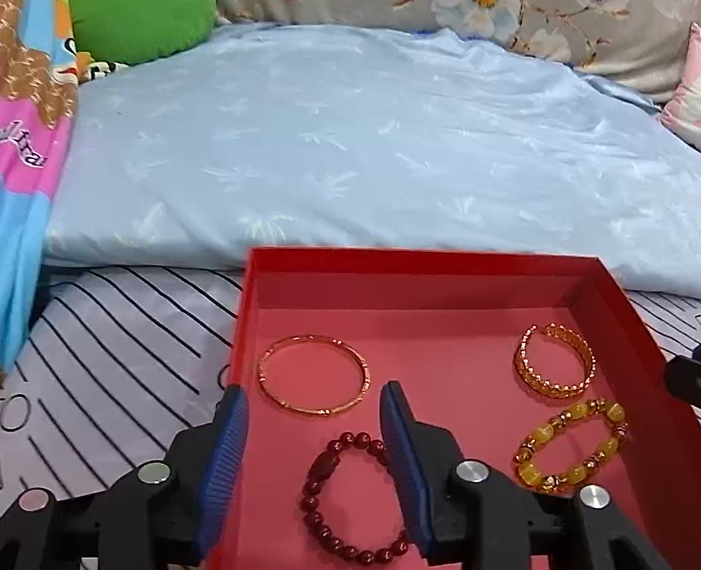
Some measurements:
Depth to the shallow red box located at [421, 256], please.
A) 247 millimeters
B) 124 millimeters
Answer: A) 247 millimeters
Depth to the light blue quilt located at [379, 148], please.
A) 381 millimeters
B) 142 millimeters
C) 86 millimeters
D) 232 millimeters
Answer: A) 381 millimeters
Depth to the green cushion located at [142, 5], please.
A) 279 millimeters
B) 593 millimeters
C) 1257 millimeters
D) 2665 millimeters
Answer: B) 593 millimeters
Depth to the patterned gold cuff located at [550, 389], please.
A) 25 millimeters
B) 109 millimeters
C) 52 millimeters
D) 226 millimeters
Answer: D) 226 millimeters
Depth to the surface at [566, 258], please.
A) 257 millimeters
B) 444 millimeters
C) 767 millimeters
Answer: A) 257 millimeters
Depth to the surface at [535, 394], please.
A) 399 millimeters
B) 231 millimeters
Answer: B) 231 millimeters
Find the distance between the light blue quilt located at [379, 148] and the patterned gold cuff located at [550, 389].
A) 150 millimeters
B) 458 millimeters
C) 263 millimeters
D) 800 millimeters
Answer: C) 263 millimeters
